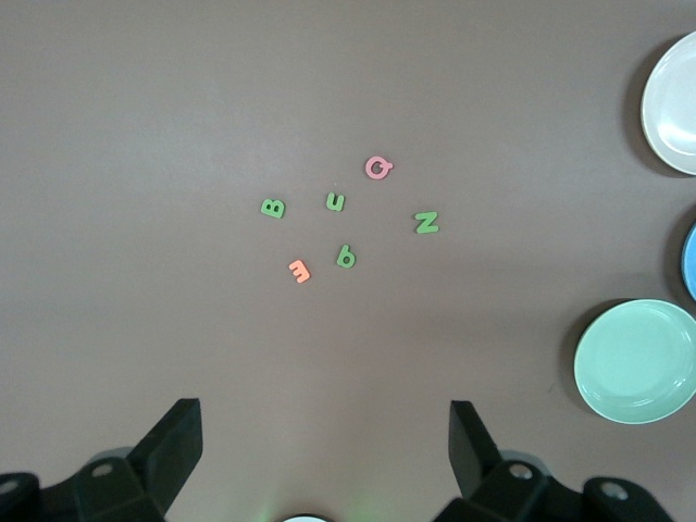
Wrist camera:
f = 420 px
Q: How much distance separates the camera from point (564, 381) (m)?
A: 0.666 m
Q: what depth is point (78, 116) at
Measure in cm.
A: 61.5 cm
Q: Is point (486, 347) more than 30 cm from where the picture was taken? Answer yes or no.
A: yes
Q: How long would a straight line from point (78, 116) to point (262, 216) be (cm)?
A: 30.6 cm
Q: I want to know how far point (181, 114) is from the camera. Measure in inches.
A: 24.1 in
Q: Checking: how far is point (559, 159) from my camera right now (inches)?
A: 24.2 in
